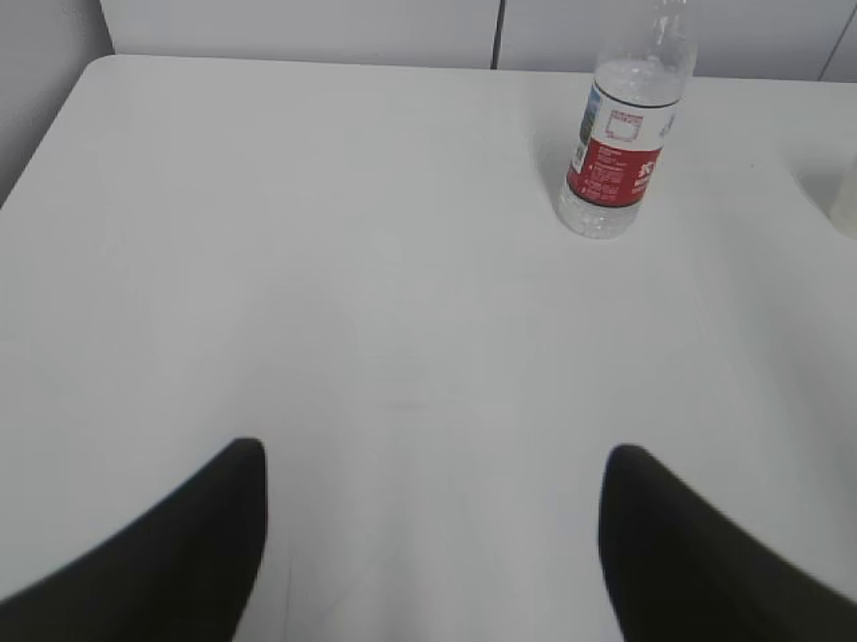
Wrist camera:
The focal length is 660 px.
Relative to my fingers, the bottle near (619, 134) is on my right.
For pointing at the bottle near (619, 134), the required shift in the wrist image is up.
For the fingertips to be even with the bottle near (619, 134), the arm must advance 36cm.
